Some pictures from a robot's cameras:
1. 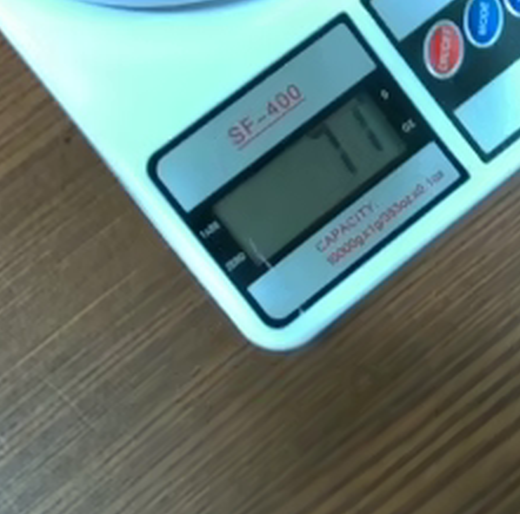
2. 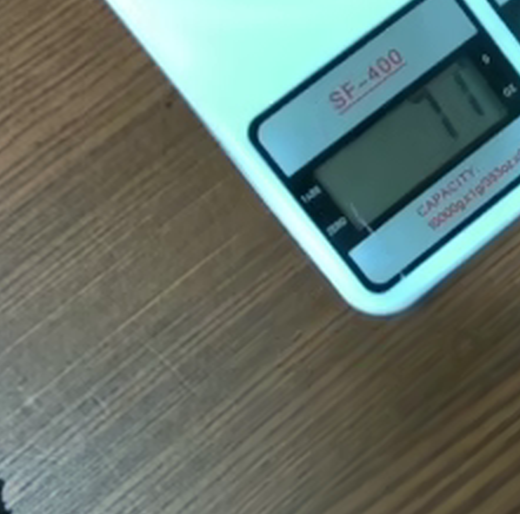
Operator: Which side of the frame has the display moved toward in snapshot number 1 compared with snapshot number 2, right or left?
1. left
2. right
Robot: 1
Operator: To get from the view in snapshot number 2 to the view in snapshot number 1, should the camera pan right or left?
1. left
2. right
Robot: 2
